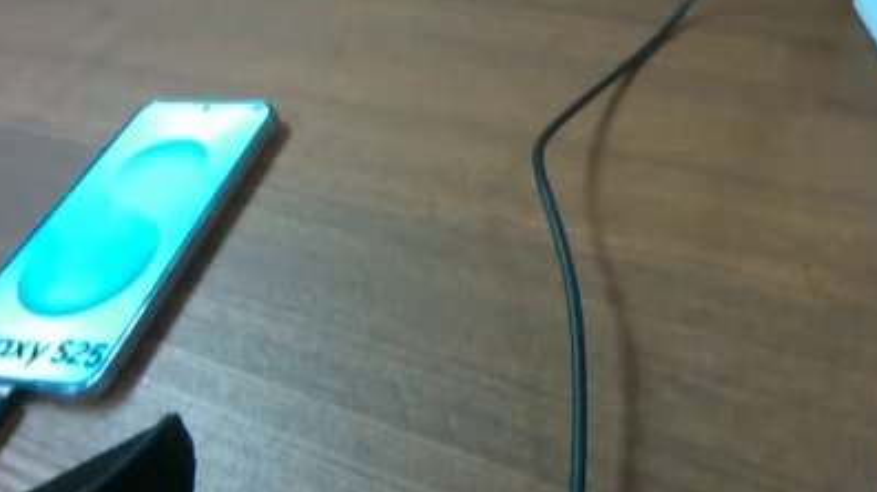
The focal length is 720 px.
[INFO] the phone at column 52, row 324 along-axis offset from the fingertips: 12.6cm
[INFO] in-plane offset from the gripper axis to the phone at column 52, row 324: left 16.4cm, down 6.6cm
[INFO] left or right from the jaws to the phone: left
